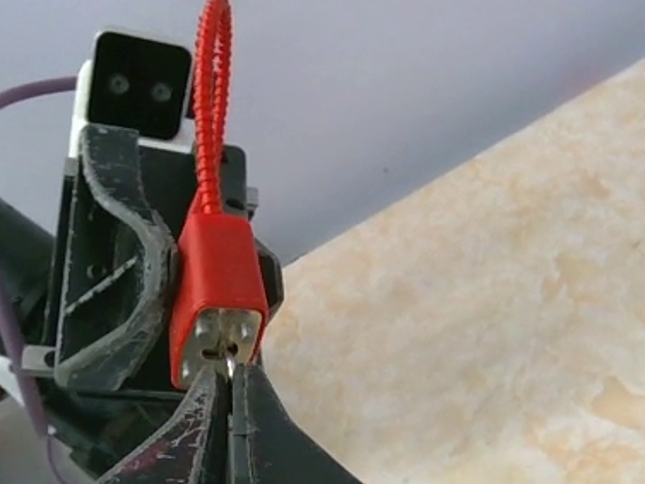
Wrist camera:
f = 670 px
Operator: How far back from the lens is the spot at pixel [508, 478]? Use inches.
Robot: 16.7 inches
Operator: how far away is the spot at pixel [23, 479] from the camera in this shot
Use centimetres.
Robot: 67.7 centimetres
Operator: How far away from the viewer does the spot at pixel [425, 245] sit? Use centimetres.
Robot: 63.5 centimetres
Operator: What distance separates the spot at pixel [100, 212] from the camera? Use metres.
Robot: 0.233 metres
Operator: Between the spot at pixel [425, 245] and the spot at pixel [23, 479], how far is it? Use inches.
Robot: 19.2 inches
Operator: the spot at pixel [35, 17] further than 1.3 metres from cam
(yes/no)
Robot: No
